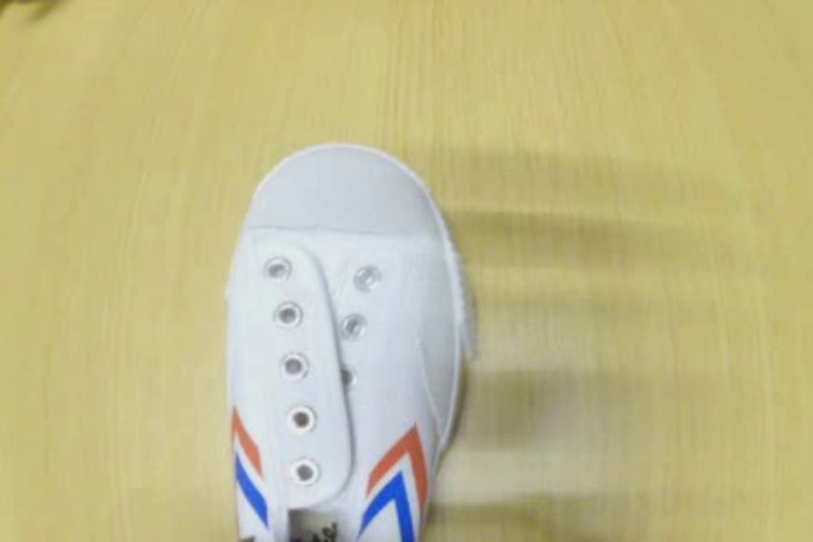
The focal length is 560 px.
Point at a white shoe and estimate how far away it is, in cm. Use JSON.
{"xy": [344, 382], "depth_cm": 16.7}
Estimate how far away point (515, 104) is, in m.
0.228
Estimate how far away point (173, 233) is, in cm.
21.1
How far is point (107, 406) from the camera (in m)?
0.198
